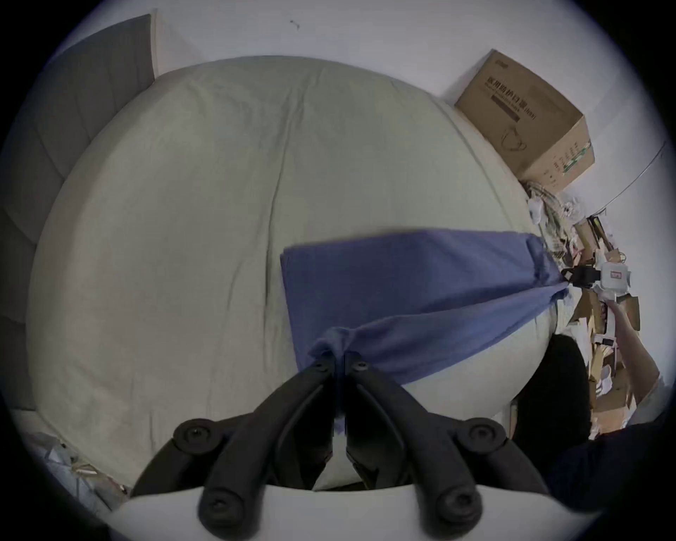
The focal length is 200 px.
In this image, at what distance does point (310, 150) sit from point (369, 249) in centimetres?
16.2

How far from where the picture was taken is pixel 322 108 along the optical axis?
0.298 meters

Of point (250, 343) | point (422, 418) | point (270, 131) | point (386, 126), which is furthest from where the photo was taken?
point (386, 126)

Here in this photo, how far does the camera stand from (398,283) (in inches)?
7.78

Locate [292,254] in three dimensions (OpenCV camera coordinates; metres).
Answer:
(-0.042, -0.015, 0.179)

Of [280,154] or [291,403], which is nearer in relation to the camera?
[291,403]

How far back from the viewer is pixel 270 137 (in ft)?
0.761

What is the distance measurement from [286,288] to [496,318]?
0.274 m

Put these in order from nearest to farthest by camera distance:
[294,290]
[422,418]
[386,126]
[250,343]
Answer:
[422,418] < [250,343] < [294,290] < [386,126]

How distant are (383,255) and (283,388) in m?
0.164

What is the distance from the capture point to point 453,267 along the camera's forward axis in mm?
227

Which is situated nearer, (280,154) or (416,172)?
(280,154)

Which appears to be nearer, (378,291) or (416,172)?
(378,291)

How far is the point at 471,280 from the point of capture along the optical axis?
0.230 m

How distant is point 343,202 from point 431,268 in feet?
0.415

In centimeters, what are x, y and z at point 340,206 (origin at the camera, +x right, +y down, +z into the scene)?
(0.2, -7.2, 21.4)

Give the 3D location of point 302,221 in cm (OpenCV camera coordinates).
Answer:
(-3.6, -5.0, 19.5)

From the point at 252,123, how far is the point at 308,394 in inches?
13.67

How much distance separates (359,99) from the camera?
36.1 centimetres

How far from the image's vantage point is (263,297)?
159 millimetres

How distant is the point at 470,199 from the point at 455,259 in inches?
6.86

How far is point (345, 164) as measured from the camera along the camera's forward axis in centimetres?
24.5

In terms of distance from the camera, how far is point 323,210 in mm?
207
